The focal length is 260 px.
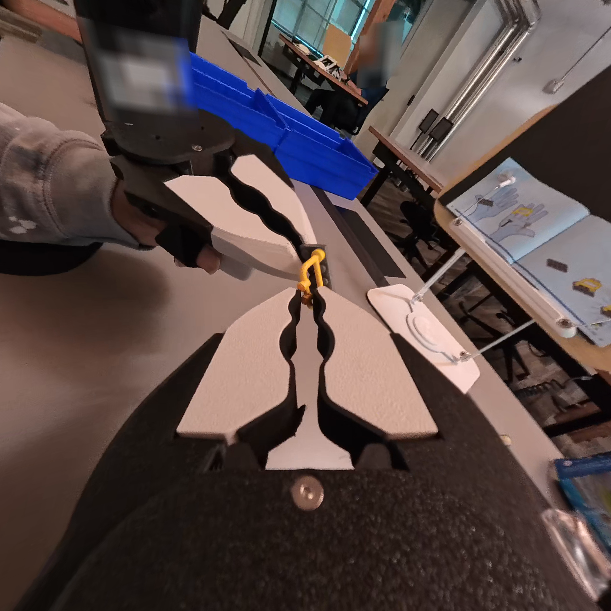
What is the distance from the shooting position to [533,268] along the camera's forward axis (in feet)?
1.129

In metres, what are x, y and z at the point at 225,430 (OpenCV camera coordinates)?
(-0.019, 0.030, 0.064)

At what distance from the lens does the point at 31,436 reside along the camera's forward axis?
166 millimetres

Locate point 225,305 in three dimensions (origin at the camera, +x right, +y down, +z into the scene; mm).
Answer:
(-92, 0, 306)

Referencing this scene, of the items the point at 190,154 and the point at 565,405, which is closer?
the point at 190,154

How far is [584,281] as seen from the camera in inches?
12.49

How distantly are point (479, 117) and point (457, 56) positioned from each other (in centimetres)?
92.0

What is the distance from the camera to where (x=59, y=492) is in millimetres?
157

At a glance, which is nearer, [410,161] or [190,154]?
[190,154]

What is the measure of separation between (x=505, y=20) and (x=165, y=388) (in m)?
6.182

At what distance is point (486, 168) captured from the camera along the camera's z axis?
40.9 cm

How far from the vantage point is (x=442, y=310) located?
593 millimetres

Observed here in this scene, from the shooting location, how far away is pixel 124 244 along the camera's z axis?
0.224 metres

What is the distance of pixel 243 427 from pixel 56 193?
23.2 centimetres

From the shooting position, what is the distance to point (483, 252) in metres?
0.373

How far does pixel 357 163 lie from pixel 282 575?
2.509 feet

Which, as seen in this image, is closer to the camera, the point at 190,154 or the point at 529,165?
the point at 190,154

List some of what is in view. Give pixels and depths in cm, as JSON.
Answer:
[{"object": "yellow lego bar", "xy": [320, 272], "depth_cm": 13.9}, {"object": "open instruction booklet", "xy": [551, 238], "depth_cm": 34.1}]
